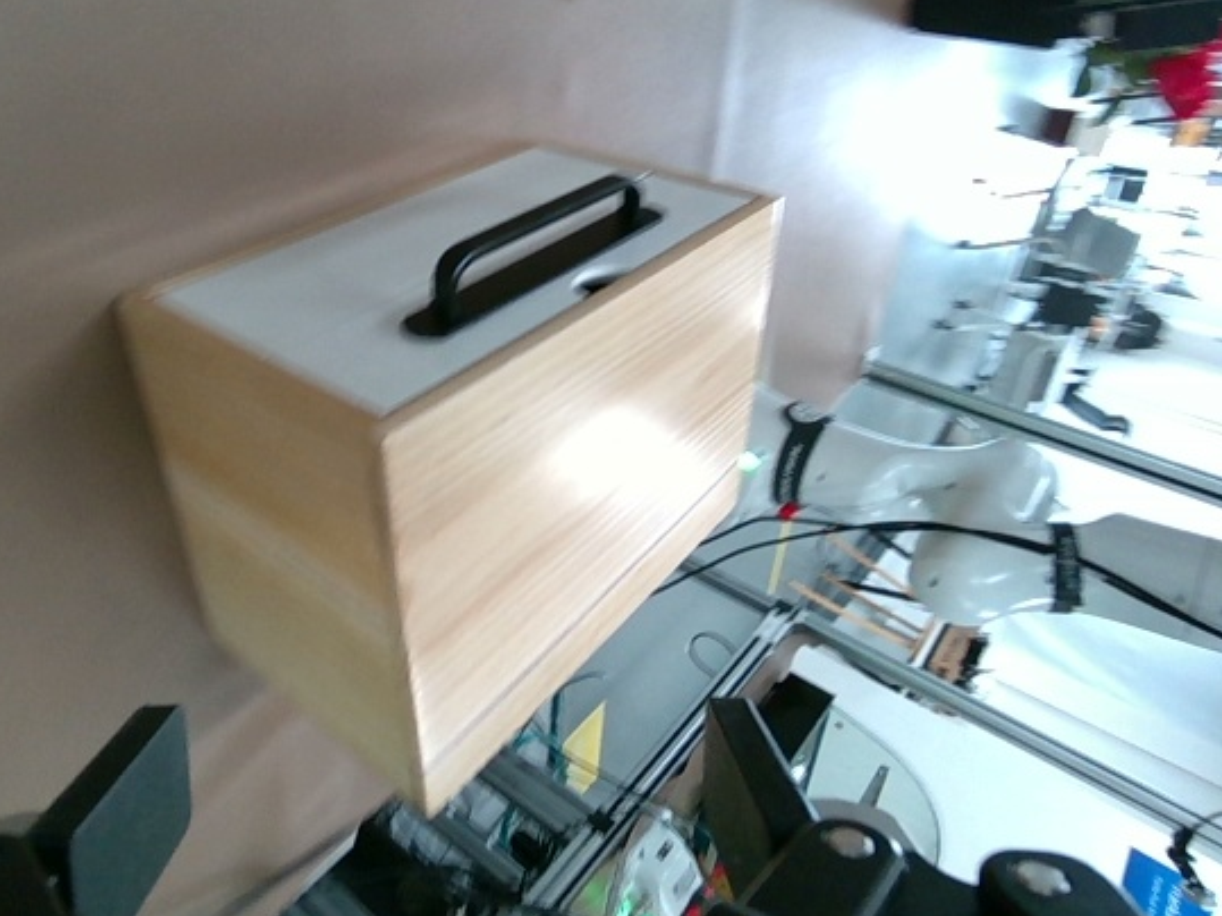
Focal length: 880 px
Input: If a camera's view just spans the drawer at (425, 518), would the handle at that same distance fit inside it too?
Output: yes
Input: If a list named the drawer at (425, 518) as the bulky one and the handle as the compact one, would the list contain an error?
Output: no
